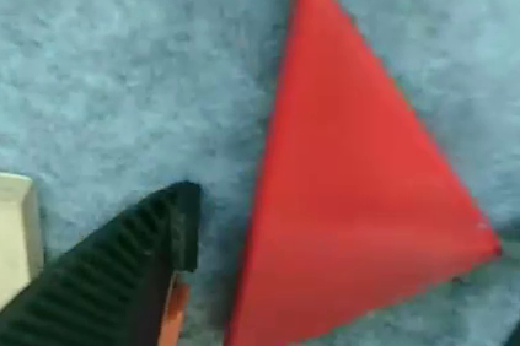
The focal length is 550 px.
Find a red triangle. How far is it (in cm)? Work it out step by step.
Location: (365, 220)
Endpoints: (262, 166), (478, 210)
Apparent size = sqrt((478 - 262)^2 + (210 - 166)^2) = 220 px
Physical size ≈ 4.1 cm
Depth = focal length * physical size / apparent size = 550 * 4.1 / 220 = 10.2 cm
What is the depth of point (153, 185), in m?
0.112
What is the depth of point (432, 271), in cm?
11.0
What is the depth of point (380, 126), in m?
0.097
